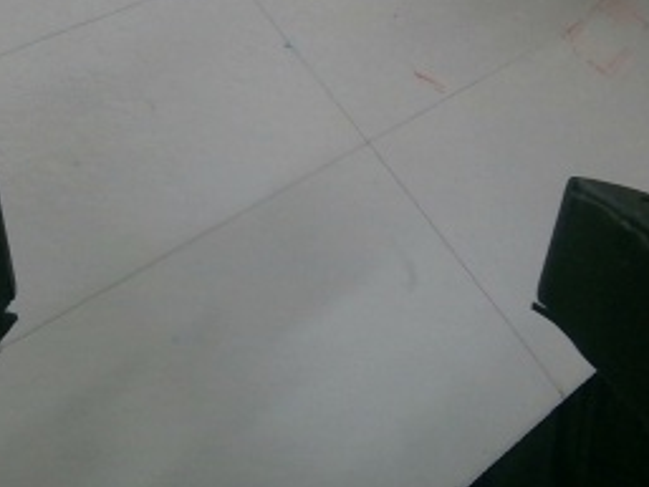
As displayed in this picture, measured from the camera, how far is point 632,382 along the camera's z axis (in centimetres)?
8.1

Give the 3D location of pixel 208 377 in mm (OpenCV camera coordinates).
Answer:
(-34, 39, 158)

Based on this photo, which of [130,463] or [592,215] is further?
[130,463]

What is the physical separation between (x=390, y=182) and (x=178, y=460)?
0.384 feet

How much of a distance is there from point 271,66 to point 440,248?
0.091m

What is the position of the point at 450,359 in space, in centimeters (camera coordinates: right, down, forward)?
(4.0, 3.7, 18.4)

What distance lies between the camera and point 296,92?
20.5 centimetres

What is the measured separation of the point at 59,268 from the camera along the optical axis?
15.6cm

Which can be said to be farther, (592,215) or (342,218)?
(342,218)

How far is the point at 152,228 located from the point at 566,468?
148 millimetres

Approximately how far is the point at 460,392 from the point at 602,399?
0.048 m

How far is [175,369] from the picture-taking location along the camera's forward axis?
0.512 ft

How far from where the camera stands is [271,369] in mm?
165

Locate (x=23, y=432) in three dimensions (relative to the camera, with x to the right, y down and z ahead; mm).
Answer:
(-81, 52, 138)

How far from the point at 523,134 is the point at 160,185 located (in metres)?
0.143

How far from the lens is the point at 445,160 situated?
0.699 feet

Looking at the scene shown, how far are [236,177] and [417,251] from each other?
67mm

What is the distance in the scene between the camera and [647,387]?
78 mm

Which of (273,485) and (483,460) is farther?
(483,460)

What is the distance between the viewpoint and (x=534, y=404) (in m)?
0.187

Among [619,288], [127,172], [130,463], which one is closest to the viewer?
[619,288]

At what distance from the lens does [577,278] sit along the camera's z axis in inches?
3.54

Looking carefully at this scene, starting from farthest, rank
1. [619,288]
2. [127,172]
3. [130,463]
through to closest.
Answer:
[127,172]
[130,463]
[619,288]
